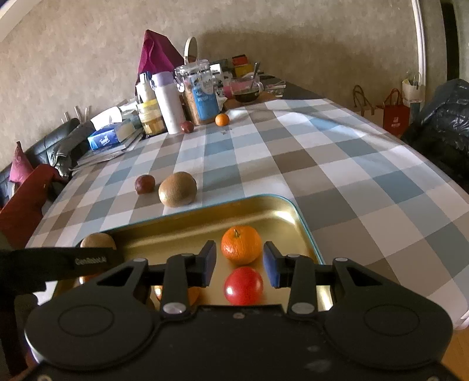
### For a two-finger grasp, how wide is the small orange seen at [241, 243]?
40 mm wide.

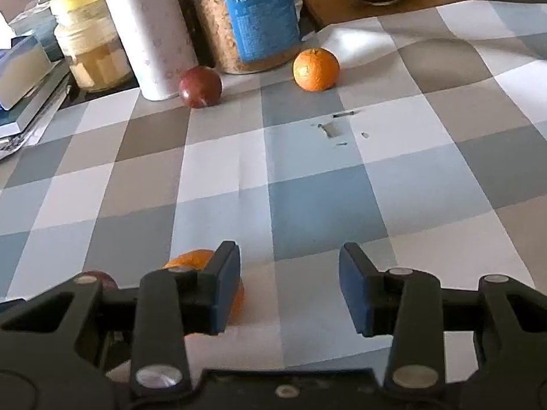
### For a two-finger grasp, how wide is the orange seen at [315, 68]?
38 mm wide.

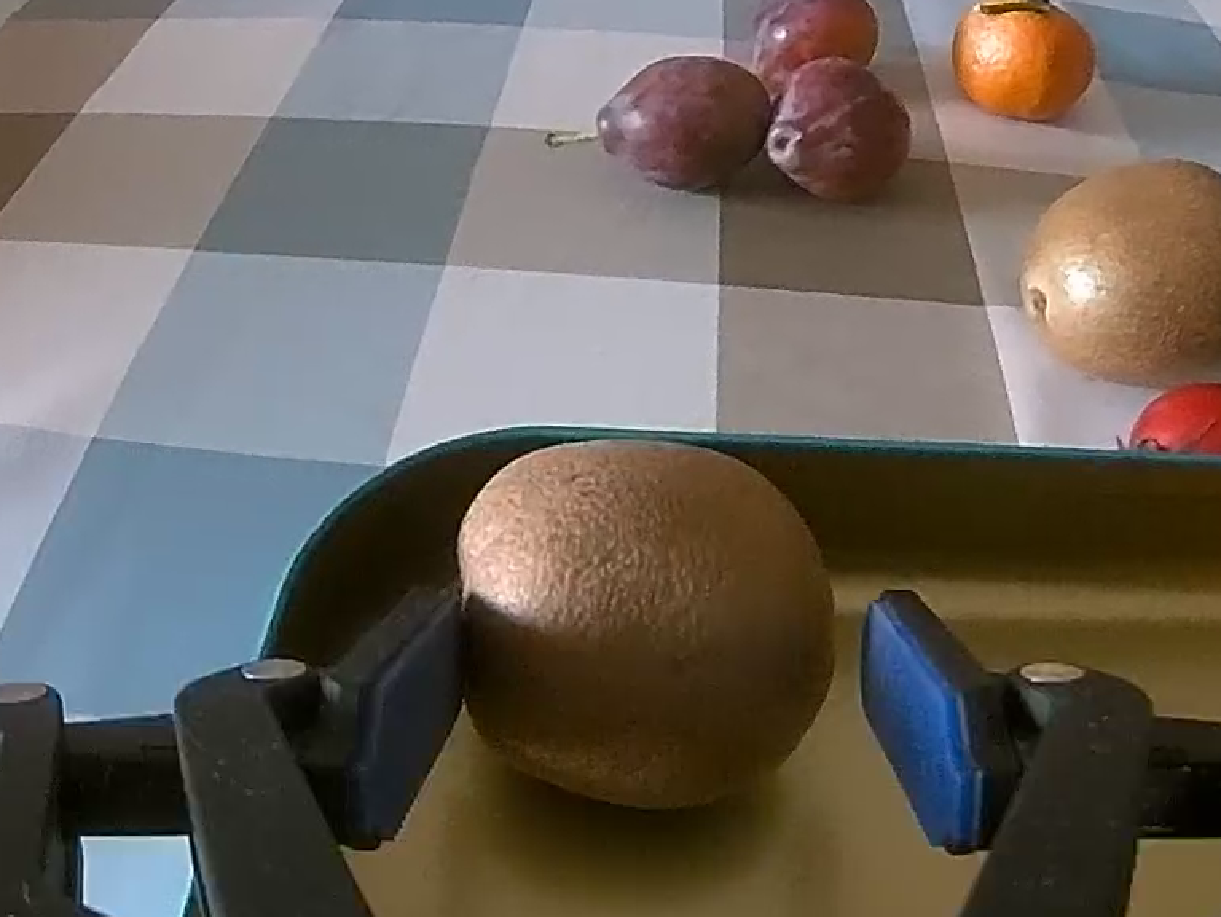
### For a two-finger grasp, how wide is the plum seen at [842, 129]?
36 mm wide.

